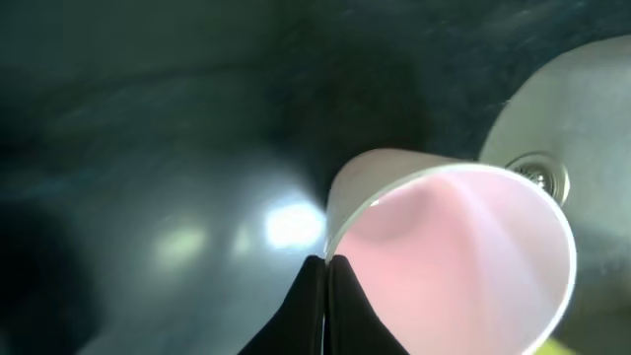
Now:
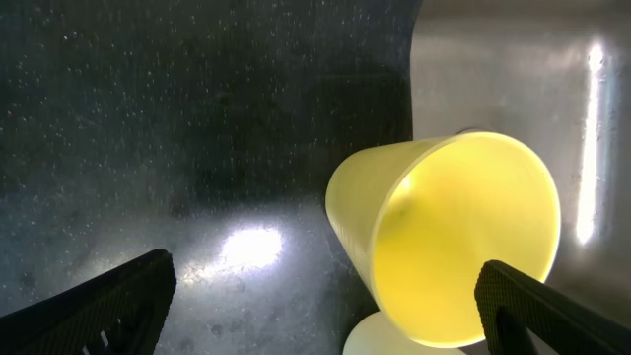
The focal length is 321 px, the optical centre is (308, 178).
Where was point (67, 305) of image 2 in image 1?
on the gripper
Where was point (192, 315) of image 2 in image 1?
out of view
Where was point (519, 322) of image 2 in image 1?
on the gripper
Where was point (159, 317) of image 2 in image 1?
on the gripper
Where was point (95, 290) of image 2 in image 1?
on the gripper
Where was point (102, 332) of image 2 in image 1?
on the gripper
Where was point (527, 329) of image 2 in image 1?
on the gripper
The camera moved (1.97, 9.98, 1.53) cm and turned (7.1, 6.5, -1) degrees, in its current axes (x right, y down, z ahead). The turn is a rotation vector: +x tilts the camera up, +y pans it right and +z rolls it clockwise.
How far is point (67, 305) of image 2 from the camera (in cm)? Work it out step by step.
In image 1: it moves with the camera, so can't triangulate
Estimated depth: about 6.3 cm
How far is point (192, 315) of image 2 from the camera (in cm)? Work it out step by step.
In image 1: out of view, so can't triangulate
Estimated depth: about 17.0 cm
